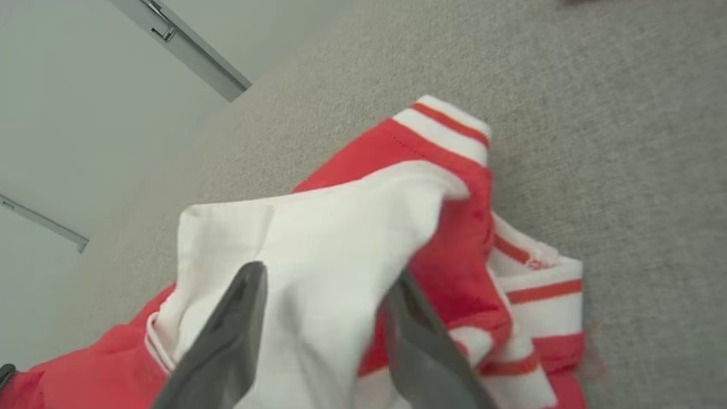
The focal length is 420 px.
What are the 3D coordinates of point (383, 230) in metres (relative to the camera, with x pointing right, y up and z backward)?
(0.005, -0.007, -0.112)

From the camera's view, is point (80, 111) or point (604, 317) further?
point (80, 111)

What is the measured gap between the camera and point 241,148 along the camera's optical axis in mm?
328

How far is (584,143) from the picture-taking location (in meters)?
0.14

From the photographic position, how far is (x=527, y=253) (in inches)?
4.91

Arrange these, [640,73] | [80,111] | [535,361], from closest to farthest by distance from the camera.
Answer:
[535,361] → [640,73] → [80,111]

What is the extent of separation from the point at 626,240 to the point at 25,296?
131.8cm

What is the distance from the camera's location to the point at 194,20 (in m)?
0.68

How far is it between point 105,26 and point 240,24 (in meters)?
0.22

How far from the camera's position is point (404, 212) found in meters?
0.12

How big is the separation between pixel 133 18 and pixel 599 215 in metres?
0.74

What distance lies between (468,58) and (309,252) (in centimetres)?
12.2

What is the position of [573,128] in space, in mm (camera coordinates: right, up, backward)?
(67, 24, -147)

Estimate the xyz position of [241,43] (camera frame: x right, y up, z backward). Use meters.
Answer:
(-0.209, 0.275, -0.719)

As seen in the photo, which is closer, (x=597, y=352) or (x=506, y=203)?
(x=597, y=352)

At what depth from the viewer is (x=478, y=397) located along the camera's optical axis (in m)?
0.07

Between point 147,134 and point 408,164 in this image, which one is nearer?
point 408,164

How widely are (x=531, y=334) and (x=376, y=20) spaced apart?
22.8cm

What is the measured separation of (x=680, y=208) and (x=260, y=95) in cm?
31.3

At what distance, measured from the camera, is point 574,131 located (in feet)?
0.48

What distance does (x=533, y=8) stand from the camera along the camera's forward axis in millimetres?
187

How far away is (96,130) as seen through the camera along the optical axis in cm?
82.1

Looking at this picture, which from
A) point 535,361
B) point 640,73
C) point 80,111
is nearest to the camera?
point 535,361
